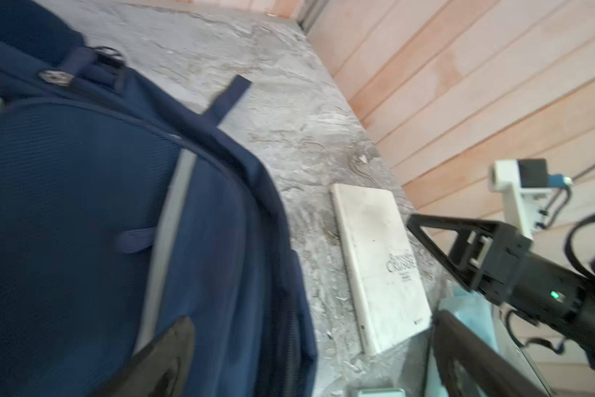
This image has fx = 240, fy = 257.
### Determine if the end effector, advanced 20 centimeters along its pointing direction, would still be short of the bag at 105,172. Return JSON.
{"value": false}

### Estimate the left/right move needed to align the gripper with the bag at 105,172. Report lengths in centimetres. Return JSON. Positive means right.
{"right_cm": -14.6}

